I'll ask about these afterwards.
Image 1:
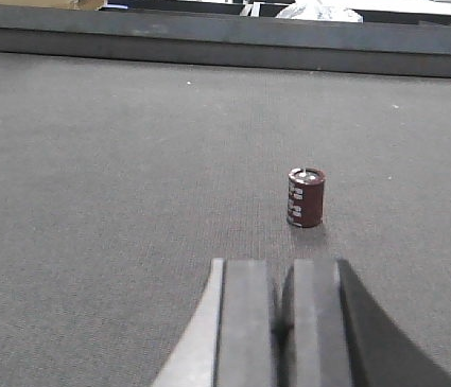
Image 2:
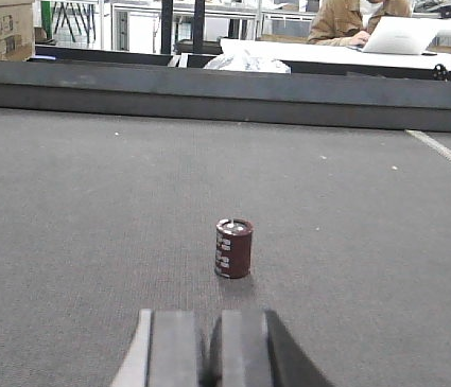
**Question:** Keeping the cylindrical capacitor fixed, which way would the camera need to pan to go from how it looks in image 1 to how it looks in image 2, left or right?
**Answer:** right

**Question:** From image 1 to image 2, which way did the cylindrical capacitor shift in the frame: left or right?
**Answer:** left

